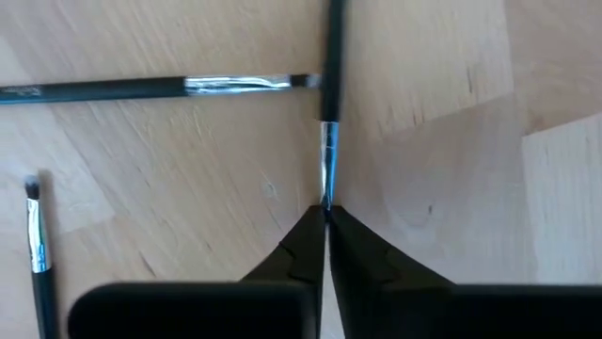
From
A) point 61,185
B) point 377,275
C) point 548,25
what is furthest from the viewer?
point 61,185

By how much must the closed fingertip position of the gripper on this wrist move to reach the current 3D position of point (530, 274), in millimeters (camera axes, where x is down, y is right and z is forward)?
(21, 74, 2)

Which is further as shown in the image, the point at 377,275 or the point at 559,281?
the point at 559,281

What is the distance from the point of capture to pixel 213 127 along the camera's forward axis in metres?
0.095

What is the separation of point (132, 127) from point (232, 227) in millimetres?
46

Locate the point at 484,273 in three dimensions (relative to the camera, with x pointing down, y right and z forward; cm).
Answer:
(3.9, 6.8, 11.1)

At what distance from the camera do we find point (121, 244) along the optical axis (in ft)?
0.364

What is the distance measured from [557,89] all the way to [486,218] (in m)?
0.044

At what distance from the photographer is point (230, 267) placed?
4.46 inches

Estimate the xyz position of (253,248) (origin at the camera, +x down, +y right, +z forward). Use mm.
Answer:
(29, -17, 110)

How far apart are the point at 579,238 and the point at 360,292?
90 millimetres

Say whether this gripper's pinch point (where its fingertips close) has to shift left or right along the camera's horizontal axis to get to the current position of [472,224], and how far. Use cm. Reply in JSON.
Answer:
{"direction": "right", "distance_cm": 4.9}

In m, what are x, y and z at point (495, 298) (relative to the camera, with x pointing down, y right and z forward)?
(0.015, 0.022, 0.034)

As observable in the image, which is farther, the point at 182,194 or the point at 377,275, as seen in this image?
the point at 182,194

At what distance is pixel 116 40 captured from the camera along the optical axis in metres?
0.086

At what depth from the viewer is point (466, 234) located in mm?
106

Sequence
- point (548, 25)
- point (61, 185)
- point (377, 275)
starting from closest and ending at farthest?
point (377, 275), point (548, 25), point (61, 185)

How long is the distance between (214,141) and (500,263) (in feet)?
0.358

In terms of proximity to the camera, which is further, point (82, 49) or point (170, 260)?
point (170, 260)

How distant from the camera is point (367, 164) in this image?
0.098 meters

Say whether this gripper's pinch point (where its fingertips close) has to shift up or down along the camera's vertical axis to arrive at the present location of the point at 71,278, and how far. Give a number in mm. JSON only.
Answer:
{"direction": "down", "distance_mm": 24}

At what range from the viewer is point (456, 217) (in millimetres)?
103

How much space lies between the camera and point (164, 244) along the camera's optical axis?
11.0 centimetres

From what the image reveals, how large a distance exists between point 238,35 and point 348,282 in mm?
74

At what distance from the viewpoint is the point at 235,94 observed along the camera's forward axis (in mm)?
91

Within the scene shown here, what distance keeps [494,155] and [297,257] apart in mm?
72

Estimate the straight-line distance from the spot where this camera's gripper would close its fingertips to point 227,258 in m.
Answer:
0.040
